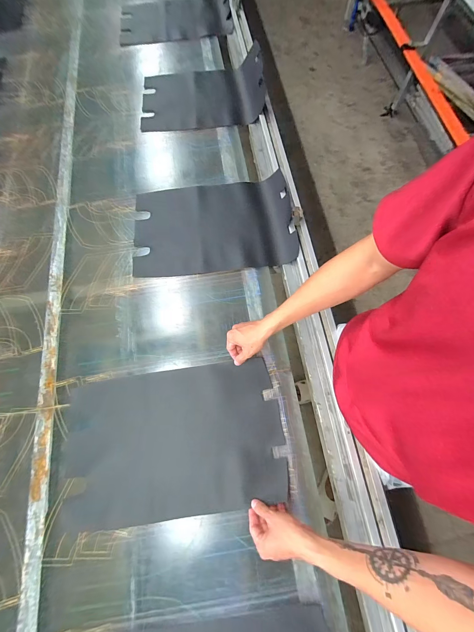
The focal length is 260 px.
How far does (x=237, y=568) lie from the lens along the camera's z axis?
0.517 m

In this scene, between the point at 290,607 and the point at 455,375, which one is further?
the point at 290,607

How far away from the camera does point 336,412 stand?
59.7 centimetres

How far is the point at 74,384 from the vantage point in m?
0.638

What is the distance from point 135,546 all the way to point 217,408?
315 millimetres

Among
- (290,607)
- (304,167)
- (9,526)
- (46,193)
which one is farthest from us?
(304,167)

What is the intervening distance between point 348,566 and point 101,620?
19.46 inches

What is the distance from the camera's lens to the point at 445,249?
24.0cm

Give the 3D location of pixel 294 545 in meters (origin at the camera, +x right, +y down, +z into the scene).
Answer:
(0.098, 0.390, 0.438)

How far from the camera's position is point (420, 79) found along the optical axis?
1564 millimetres

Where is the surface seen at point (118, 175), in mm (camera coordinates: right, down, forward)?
(-397, -471, 866)

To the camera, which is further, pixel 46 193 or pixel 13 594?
pixel 46 193

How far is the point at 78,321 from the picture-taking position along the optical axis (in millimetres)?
696

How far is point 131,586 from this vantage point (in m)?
0.515

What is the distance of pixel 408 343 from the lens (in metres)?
0.292

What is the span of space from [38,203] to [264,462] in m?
1.017

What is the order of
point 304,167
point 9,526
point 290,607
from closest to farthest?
point 290,607 → point 9,526 → point 304,167

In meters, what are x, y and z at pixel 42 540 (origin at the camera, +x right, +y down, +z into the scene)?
(-0.406, 0.470, 0.539)

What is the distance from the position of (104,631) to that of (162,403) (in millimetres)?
418

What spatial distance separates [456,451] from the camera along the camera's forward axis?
24.6 centimetres

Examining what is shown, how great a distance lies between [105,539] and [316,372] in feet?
1.900

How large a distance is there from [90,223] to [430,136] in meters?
1.972

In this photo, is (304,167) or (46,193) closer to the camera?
(46,193)
